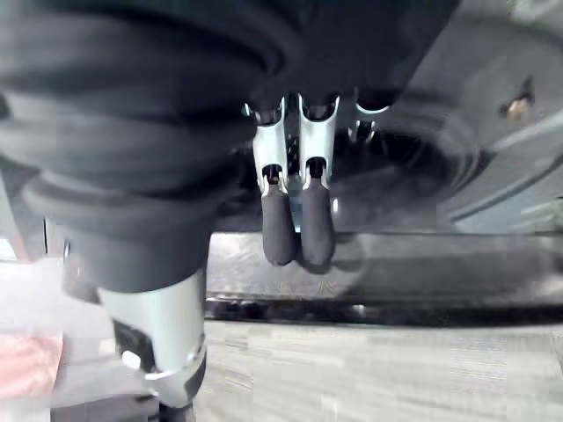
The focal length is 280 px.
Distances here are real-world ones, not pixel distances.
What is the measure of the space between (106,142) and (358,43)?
8.1 cm

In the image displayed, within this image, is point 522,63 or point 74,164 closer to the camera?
point 74,164

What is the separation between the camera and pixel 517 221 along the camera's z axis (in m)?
0.170

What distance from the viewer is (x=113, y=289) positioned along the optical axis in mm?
71

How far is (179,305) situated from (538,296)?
199 mm

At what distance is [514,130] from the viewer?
0.406 ft

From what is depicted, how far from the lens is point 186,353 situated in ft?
0.287

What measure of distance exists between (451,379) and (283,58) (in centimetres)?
67.9

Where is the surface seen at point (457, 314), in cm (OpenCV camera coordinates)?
(11.3, 5.4, 16.6)

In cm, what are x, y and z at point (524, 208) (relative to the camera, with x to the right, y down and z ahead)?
(15.0, -0.9, 16.2)

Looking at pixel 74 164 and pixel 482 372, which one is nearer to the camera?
pixel 74 164

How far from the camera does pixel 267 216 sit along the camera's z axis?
13.2 cm

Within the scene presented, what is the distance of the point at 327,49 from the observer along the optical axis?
0.290 feet

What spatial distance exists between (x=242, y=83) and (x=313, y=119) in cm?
4.5

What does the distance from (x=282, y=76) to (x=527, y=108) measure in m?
0.104

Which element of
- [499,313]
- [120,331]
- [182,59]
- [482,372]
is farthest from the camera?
[482,372]

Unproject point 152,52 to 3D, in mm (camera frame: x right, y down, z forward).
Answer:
(-20, -29, 47)

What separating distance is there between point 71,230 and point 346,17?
3.45 inches

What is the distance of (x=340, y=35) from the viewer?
8.4 centimetres

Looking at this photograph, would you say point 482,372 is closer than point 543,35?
No

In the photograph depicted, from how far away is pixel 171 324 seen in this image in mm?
78

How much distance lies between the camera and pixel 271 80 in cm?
9.3

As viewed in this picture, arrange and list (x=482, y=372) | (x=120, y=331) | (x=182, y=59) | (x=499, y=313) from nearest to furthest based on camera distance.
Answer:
(x=182, y=59), (x=120, y=331), (x=499, y=313), (x=482, y=372)
